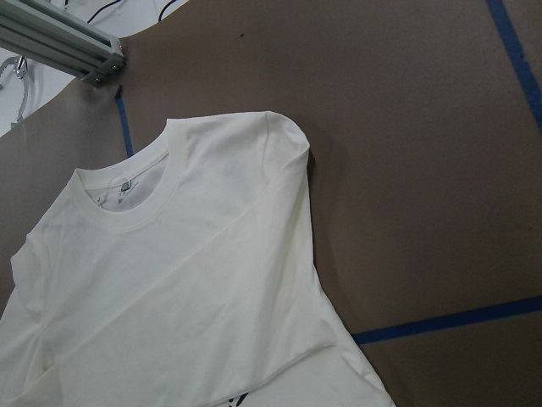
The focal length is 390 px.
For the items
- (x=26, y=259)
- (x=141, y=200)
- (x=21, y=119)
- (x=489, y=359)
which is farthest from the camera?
(x=21, y=119)

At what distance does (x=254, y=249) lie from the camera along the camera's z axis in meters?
0.39

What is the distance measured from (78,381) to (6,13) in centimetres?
42.4

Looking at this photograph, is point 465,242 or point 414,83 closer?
point 465,242

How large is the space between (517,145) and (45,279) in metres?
0.57

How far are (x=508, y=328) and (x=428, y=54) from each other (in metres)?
0.22

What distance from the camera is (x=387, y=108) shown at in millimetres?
339

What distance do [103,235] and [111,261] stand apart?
0.04 m

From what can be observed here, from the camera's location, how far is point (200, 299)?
0.42 meters

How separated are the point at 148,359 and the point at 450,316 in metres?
0.32

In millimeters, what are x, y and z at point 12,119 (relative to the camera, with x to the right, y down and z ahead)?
(-514, -163, 772)

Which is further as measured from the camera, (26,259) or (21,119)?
(21,119)

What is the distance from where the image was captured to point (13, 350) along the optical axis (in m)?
0.56

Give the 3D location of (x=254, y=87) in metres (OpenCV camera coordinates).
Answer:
(-0.018, -0.118, 0.405)

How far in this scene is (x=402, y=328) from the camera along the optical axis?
1.051 feet

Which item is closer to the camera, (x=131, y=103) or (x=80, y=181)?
(x=131, y=103)

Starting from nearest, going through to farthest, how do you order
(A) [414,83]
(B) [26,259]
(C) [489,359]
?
1. (C) [489,359]
2. (A) [414,83]
3. (B) [26,259]

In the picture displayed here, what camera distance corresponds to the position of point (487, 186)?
0.30 meters

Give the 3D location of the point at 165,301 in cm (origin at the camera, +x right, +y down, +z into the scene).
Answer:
(-11.9, 11.1, 43.7)

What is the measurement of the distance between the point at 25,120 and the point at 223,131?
14.39 inches

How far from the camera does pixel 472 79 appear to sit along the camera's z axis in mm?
309

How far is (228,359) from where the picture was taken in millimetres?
389

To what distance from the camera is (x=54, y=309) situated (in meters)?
0.53
